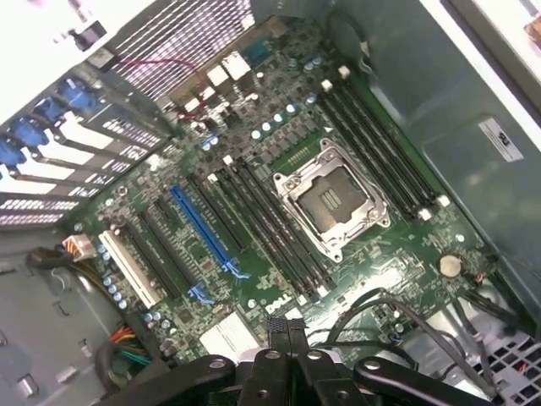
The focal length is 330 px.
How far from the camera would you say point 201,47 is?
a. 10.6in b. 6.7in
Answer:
a. 10.6in
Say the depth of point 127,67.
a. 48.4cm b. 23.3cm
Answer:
b. 23.3cm
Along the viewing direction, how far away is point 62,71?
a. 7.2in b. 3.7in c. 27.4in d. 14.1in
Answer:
a. 7.2in
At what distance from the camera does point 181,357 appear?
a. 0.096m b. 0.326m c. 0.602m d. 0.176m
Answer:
b. 0.326m
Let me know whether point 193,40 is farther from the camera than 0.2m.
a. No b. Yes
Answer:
b. Yes
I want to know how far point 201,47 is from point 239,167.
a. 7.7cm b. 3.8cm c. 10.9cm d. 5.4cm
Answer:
c. 10.9cm
